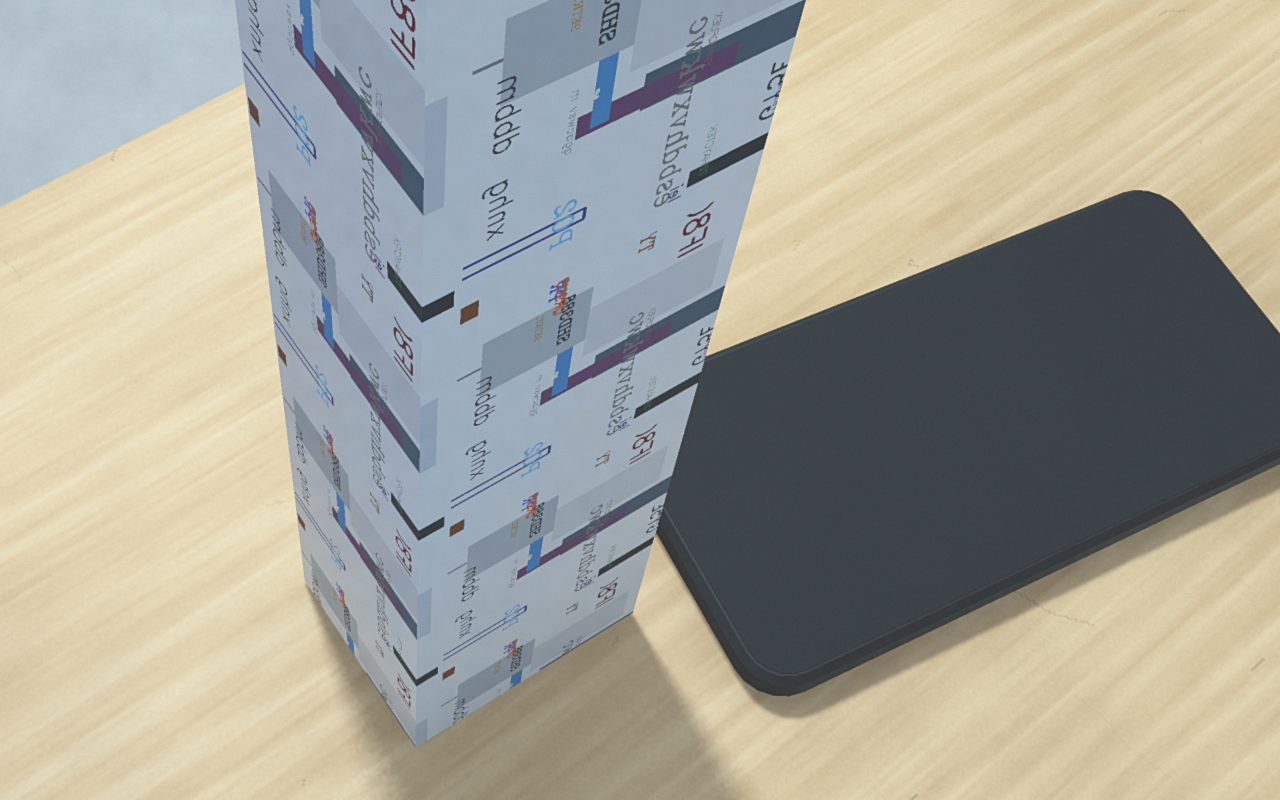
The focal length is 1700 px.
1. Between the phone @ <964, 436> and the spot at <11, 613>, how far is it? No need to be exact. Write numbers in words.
Seven inches
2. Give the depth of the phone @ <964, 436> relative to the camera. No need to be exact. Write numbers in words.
Fourteen inches
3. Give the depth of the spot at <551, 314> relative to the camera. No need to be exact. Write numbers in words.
Eight inches
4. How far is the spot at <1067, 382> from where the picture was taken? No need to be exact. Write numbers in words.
Fourteen inches
